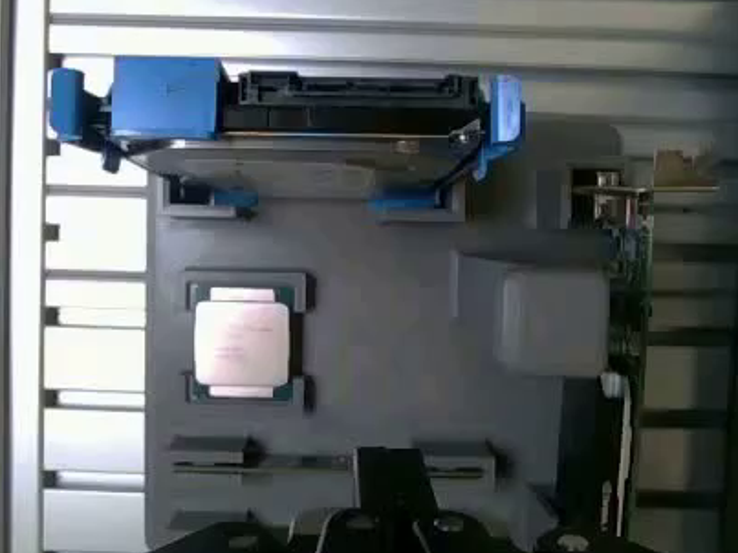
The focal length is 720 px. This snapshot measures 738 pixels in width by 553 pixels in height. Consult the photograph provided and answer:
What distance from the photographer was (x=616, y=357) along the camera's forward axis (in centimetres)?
26.9

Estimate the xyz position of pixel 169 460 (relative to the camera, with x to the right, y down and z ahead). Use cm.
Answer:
(-8.6, 8.0, 30.8)

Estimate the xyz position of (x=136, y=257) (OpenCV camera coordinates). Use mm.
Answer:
(-110, -9, 335)

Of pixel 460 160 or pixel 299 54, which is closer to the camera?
pixel 460 160

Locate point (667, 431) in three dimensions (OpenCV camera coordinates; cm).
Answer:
(14.0, 7.3, 34.6)

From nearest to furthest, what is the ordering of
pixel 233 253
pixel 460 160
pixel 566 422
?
pixel 460 160 → pixel 566 422 → pixel 233 253

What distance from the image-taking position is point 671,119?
1.107 feet

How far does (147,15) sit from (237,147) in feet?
0.608

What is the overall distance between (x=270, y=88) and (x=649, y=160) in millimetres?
220

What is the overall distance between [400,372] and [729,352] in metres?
0.155

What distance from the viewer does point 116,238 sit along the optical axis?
335 mm

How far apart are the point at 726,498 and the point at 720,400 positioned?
45 millimetres

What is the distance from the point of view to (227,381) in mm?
317

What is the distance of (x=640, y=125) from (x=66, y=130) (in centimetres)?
26.2

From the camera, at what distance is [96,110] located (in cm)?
17.8

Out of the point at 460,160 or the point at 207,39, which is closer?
the point at 460,160

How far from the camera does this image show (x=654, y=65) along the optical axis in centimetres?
33.6

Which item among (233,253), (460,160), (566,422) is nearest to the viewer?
(460,160)

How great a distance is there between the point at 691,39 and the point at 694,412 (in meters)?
0.173

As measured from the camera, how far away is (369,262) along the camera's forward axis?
32.9 cm

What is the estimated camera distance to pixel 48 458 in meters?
0.340

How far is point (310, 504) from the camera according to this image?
334 millimetres
